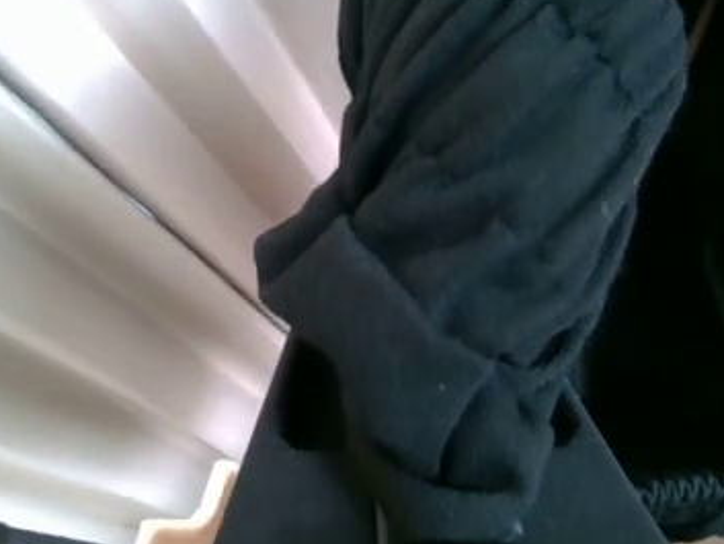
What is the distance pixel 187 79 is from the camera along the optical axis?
825 millimetres

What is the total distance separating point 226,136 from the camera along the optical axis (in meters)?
0.92

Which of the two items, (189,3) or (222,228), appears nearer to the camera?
(189,3)

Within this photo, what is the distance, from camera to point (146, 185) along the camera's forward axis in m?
0.87

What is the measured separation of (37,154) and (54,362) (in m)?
0.32

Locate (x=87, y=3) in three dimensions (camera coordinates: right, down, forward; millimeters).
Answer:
(-281, -275, 677)

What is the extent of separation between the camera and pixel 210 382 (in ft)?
3.98

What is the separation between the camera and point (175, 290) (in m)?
1.02

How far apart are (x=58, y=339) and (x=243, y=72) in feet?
1.44

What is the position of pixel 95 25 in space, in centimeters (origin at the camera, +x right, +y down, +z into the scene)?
(-28.1, -26.0, 69.9)

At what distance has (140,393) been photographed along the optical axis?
42.80 inches

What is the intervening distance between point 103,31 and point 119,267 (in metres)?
0.33

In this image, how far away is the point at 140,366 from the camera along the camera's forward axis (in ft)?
3.45

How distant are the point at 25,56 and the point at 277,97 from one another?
1.189 ft

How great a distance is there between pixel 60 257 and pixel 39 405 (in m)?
0.25

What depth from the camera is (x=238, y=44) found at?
2.793 ft

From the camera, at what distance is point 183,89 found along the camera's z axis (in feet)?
2.73

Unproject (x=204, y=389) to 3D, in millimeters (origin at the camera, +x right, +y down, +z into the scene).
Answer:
(-286, 211, 1209)
